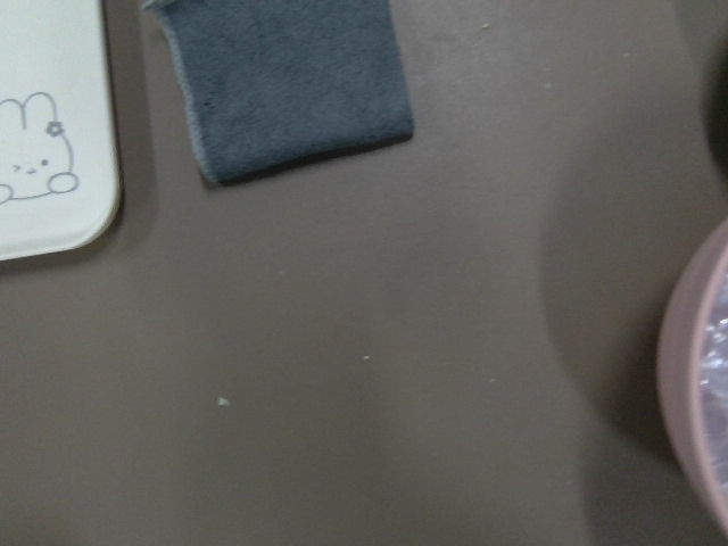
Q: Camera distance of the spot at pixel (333,132)? In centimeters, please. Digits only.
A: 30.2
Q: Range to the spot at pixel (498,46)? In centimeters, please. Digits only.
A: 31.2
Q: Now find how far the spot at pixel (333,132) is from the spot at pixel (476,526). In centimeters, please. Digits only.
A: 23.5
Q: Camera-to-spot at pixel (214,264) range? In centimeters, please. Digits only.
A: 30.8
Q: please estimate depth for the spot at pixel (204,99)
In centimeters, please. Digits only.
A: 30.1
Q: How far back from the lens is the spot at pixel (184,465)? In centimeters, please. Digits only.
A: 30.1
Q: camera to the spot at pixel (117,524) distance pls
In centimeters, please. Digits only.
A: 30.0
